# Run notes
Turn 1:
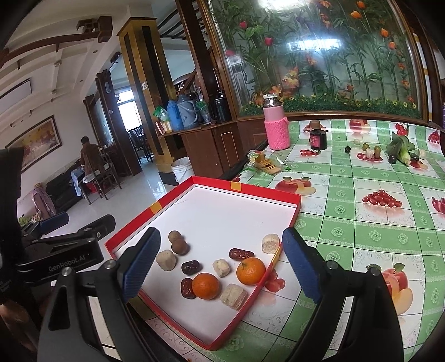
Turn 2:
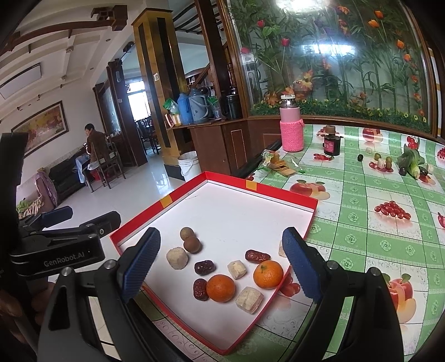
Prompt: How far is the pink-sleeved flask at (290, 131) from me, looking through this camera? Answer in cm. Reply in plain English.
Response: The image puts the pink-sleeved flask at (290, 131) at a depth of 48.8 centimeters.

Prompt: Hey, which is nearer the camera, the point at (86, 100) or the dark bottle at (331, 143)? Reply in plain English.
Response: Out of the point at (86, 100) and the dark bottle at (331, 143), closest to the camera is the dark bottle at (331, 143).

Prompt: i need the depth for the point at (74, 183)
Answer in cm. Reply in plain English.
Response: The distance between the lens and the point at (74, 183) is 286.9 centimeters.

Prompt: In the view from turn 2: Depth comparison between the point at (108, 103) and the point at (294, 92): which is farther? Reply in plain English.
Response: When the point at (108, 103) and the point at (294, 92) are compared by camera distance, the farther is the point at (108, 103).

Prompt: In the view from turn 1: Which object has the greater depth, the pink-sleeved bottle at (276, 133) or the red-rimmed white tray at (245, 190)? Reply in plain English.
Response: Depth comparison of the pink-sleeved bottle at (276, 133) and the red-rimmed white tray at (245, 190): the farther is the pink-sleeved bottle.

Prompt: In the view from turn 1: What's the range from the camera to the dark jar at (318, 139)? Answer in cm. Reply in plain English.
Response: Measured from the camera, the dark jar at (318, 139) is 45.0 centimeters away.

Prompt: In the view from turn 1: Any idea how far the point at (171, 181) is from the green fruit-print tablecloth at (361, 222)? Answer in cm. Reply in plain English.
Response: The Euclidean distance from the point at (171, 181) to the green fruit-print tablecloth at (361, 222) measures 236.0 centimeters.

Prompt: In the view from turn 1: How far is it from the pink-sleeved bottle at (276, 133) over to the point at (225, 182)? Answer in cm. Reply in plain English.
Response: The direct distance between the pink-sleeved bottle at (276, 133) and the point at (225, 182) works out to 27.5 centimeters.

